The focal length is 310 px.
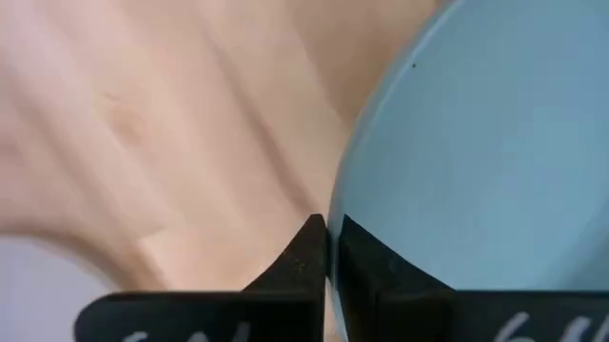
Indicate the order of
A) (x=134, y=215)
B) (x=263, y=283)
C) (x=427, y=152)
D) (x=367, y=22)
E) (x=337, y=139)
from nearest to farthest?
(x=263, y=283)
(x=427, y=152)
(x=367, y=22)
(x=337, y=139)
(x=134, y=215)

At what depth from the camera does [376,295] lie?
0.202 feet

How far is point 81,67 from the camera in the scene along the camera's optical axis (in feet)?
0.66

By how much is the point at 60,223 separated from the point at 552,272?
340mm

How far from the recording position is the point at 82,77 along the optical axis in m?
0.20

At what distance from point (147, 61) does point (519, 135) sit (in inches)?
8.38

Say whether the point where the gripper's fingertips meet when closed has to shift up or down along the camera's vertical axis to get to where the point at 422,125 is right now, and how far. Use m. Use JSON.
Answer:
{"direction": "up", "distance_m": 0.036}

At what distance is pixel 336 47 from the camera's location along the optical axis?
18.6cm

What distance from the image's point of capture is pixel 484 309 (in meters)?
0.04

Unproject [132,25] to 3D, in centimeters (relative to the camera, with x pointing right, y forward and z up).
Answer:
(-10.4, 18.9, 9.0)

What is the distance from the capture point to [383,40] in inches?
7.21

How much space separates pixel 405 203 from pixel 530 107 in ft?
0.24

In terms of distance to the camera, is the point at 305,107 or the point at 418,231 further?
the point at 305,107

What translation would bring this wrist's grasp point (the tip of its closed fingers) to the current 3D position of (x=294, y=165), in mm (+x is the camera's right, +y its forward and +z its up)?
(-16, 107, 22)

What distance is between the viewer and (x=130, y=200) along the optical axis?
235 millimetres

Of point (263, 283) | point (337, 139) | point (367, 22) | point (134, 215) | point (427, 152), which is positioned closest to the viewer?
point (263, 283)

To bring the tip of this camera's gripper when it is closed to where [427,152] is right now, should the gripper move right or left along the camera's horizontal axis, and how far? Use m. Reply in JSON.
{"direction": "right", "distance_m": 0.040}

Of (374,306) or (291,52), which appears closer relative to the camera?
(374,306)

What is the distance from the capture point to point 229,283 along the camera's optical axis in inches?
10.17

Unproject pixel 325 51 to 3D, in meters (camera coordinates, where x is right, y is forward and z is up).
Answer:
(0.015, 0.187, 0.073)

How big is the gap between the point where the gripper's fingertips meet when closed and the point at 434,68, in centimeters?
6.8

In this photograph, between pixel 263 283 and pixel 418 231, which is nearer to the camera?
pixel 263 283

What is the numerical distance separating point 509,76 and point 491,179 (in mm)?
45

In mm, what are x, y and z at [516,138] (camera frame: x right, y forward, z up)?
(98, 139, 15)

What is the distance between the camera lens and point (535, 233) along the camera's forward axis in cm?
15.8

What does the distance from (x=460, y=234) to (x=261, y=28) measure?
6.17 inches

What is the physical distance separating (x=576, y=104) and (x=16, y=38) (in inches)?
12.56
